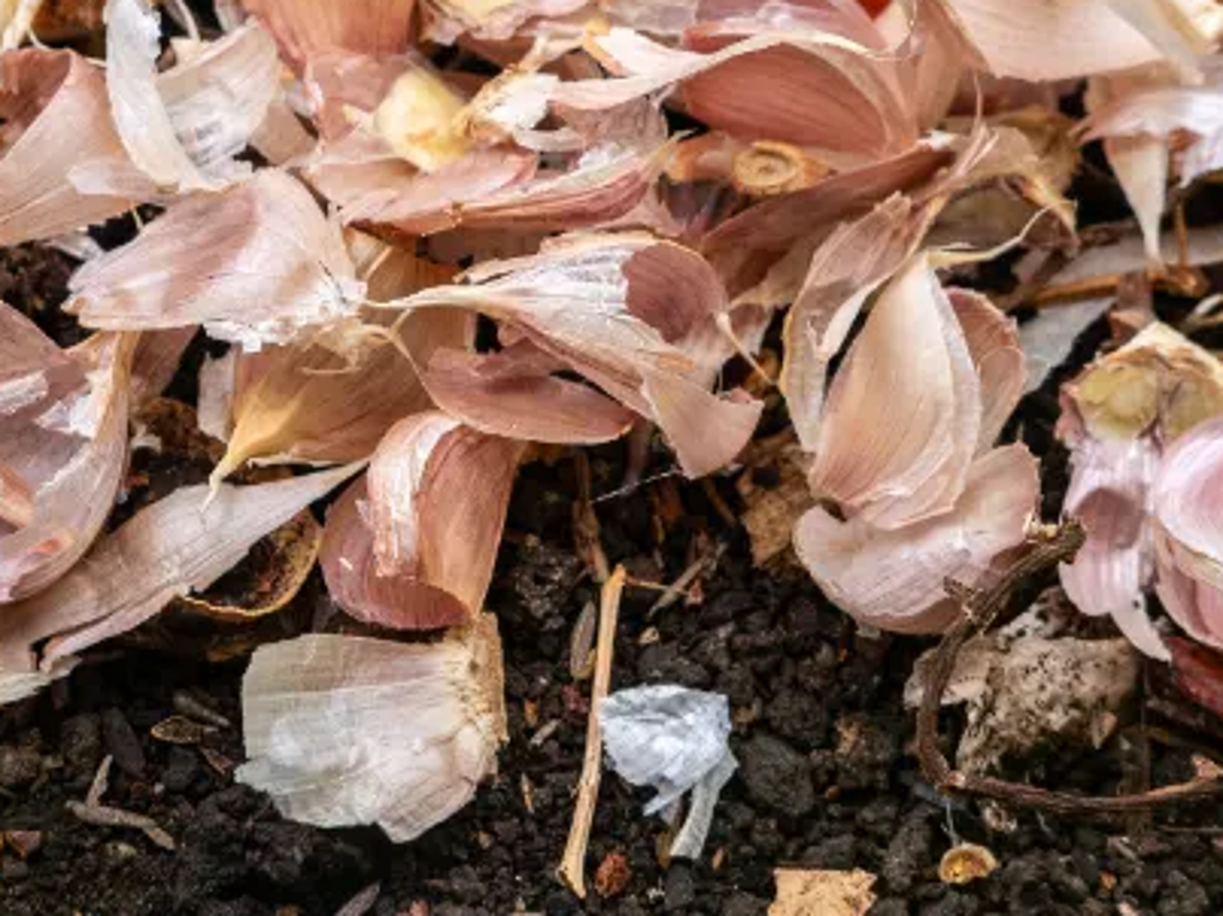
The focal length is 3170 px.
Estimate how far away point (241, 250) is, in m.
0.270
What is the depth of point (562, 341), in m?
0.266
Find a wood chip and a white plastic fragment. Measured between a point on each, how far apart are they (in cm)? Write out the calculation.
Wood chip: at (593, 738), depth ≈ 27.1 cm
White plastic fragment: at (672, 753), depth ≈ 26.9 cm
Gap across the image ≈ 0.7 cm
Depth gap = 27.1 - 26.9 = 0.2 cm
Distance = √(gap across the image² + depth gap²) = √(0.7² + 0.2²) = 0.7 cm
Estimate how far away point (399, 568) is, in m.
0.262
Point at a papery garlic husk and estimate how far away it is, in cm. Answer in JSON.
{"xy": [122, 583], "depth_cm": 27.1}
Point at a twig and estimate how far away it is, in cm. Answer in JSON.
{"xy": [1060, 802], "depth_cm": 26.6}
